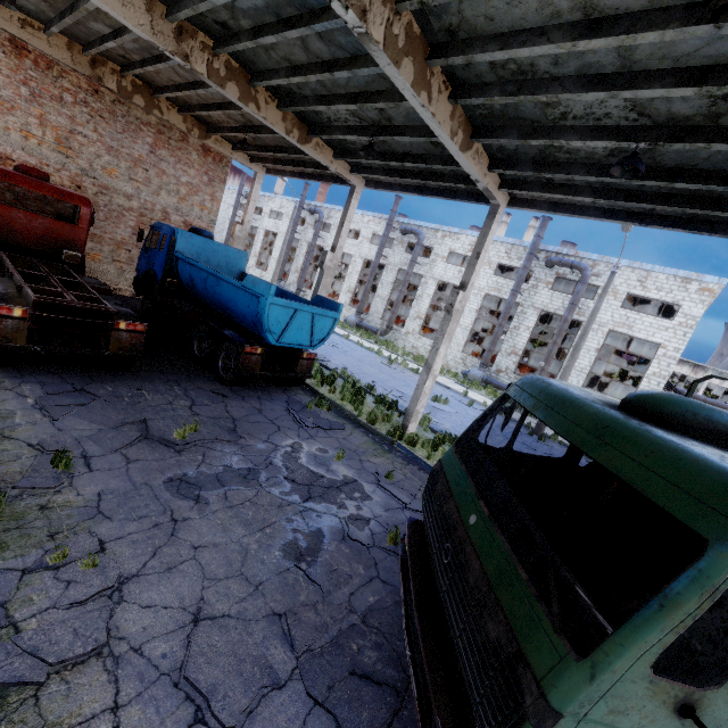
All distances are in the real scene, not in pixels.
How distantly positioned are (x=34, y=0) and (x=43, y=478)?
13630mm

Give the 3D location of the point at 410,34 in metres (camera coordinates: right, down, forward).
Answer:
(0.78, -5.57, 6.16)

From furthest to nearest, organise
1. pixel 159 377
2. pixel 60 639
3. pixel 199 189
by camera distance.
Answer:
1. pixel 199 189
2. pixel 159 377
3. pixel 60 639

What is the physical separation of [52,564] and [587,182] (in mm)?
11980

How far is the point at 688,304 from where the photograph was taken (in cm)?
2183

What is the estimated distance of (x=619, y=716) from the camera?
6.20 feet

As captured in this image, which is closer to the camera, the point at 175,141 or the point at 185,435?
the point at 185,435

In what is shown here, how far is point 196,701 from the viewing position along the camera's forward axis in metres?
3.29

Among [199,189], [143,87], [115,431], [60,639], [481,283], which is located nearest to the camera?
[60,639]

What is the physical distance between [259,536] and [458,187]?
1150cm

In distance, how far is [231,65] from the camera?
9.64 meters

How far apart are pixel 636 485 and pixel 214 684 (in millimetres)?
3971

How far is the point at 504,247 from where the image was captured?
94.0 ft

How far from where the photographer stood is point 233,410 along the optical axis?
9258 millimetres

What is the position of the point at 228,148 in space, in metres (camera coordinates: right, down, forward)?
(-6.30, -9.99, 16.88)

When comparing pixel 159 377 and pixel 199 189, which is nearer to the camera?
pixel 159 377

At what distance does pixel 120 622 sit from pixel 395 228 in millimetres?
35120

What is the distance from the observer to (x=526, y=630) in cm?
225

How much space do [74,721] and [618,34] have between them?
936cm

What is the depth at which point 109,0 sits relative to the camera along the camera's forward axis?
761 cm

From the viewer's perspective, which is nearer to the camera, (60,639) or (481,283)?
(60,639)

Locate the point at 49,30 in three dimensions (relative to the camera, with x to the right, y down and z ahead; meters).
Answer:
(-9.63, -10.22, 11.14)

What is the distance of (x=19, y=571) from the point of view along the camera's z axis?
382cm
